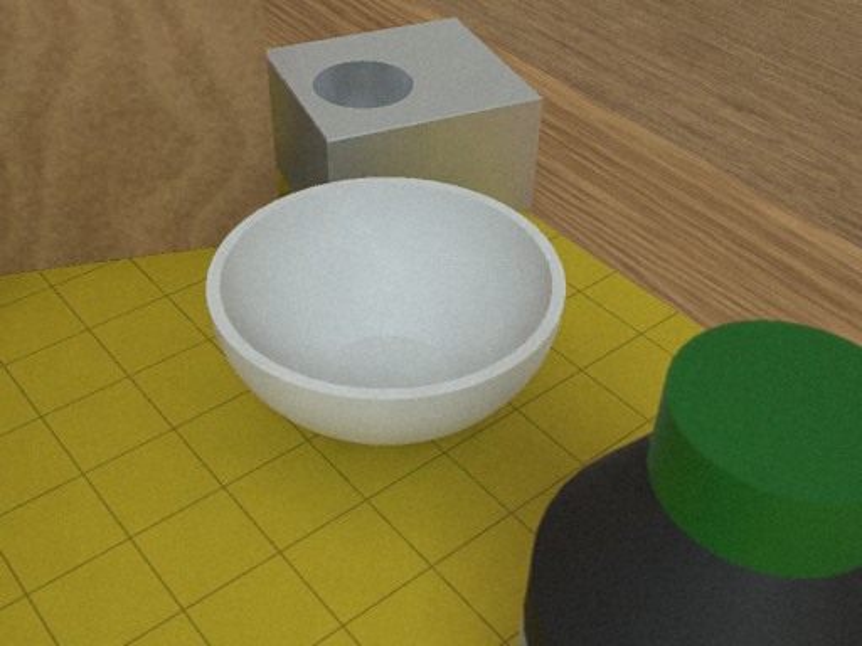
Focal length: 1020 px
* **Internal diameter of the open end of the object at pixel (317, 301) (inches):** 3.3
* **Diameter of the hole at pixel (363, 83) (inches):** 1.3
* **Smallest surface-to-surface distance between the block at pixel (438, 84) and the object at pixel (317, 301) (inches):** 0.7
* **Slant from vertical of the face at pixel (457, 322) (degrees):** 49
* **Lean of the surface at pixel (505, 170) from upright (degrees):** 0
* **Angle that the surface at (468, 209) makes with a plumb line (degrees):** 5
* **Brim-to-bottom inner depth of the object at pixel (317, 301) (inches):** 1.5
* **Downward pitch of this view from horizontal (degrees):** 41
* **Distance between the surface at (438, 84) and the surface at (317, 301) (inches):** 3.4
